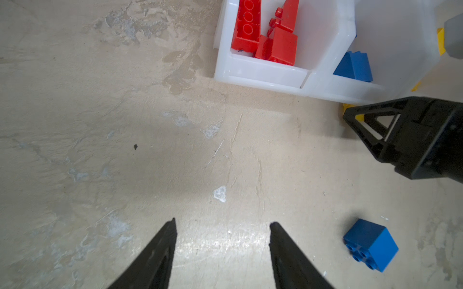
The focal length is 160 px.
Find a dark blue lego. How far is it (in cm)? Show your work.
Position in the image: (369, 240)
Opposite edges: (358, 261), (383, 226)
Span in pixels = sqrt((383 - 358)**2 + (261 - 226)**2) = 43 px
Real span ~ 5.3 cm
Distance = focal length * real span / span in pixels = 160 * 5.3 / 43 = 19.7 cm
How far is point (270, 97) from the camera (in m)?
0.222
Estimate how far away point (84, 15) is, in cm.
18.2
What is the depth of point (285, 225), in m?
0.204
